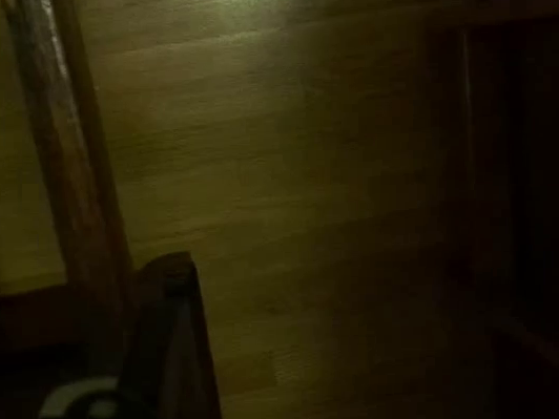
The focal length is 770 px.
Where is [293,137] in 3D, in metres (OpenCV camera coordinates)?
(0.019, -0.103, 1.099)

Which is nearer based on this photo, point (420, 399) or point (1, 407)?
point (1, 407)

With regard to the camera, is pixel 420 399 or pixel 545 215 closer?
pixel 545 215

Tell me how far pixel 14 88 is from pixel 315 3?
42.4 cm

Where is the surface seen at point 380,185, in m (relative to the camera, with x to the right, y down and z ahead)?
(0.147, -0.035, 1.132)

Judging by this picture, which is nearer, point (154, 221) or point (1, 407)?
point (1, 407)

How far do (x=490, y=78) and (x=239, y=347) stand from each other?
51.8cm

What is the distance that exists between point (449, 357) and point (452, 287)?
114 mm

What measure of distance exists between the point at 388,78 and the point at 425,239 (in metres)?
0.246

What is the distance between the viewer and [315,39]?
107.8 cm

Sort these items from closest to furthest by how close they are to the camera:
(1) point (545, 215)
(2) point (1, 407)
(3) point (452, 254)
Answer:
1. (2) point (1, 407)
2. (1) point (545, 215)
3. (3) point (452, 254)

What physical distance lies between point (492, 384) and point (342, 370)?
247 mm

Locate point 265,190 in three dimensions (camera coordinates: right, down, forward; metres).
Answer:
(-0.021, -0.027, 1.106)

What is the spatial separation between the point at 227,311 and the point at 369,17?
0.465 m

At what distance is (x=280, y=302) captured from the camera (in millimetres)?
1141

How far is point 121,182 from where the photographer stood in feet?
3.511

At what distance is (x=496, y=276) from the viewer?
1087mm

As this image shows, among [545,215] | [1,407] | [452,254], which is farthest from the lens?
[452,254]

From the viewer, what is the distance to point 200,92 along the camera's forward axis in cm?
106.5

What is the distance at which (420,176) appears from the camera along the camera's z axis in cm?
114.0

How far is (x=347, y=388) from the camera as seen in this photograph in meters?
1.185

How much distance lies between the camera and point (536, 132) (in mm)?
993

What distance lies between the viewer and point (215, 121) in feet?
3.532
